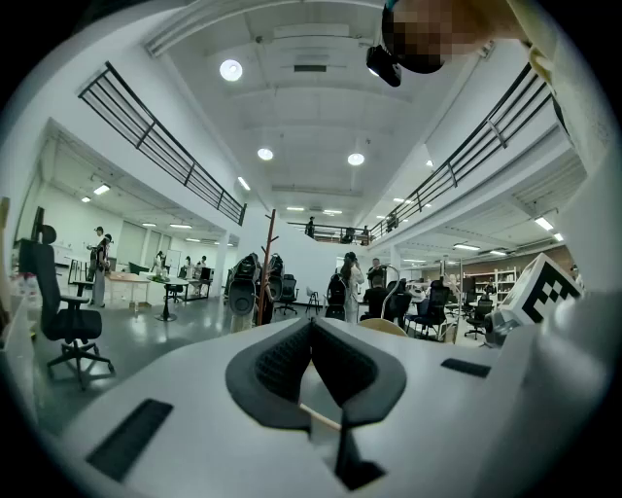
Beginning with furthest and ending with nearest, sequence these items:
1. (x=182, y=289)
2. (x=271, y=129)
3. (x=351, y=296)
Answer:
(x=271, y=129)
(x=182, y=289)
(x=351, y=296)

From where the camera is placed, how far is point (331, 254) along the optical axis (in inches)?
226.35

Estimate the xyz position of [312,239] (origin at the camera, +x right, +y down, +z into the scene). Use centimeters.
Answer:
(10.8, -29.0, 581.7)

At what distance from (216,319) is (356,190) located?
8086mm

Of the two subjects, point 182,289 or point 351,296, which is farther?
point 182,289

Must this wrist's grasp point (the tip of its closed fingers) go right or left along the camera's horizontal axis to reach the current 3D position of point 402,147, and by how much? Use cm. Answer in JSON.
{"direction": "right", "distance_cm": 309.9}

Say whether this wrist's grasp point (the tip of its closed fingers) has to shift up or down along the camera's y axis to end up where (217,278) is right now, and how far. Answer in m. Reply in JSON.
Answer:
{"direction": "down", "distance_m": 1.098}

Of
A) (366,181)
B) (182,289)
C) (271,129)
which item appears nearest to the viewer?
(182,289)

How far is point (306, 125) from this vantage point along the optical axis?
13.990 ft

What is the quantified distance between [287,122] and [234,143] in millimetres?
2175

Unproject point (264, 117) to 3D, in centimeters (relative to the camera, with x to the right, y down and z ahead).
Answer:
(-151.7, -440.0, 391.8)

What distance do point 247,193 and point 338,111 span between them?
6189 mm

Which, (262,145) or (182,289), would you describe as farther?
(262,145)

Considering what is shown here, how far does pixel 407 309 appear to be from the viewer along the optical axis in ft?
6.656

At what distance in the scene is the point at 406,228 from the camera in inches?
152.08

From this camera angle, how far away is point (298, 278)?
209.51 inches

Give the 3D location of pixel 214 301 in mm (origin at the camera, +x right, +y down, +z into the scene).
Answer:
(-3064, 1739, 4104)

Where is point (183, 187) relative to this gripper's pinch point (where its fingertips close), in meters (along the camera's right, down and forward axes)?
(-3.252, -1.590, 2.832)

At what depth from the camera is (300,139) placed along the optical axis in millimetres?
4846

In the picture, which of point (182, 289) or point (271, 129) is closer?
point (182, 289)

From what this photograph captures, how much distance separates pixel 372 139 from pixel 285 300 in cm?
628.9

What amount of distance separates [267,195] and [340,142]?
17.163ft

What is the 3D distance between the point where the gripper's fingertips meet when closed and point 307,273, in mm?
5364

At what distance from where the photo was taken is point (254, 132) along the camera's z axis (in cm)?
455.7

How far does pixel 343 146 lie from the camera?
4.954m

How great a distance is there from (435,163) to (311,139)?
4233mm

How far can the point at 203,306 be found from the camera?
3.337 metres
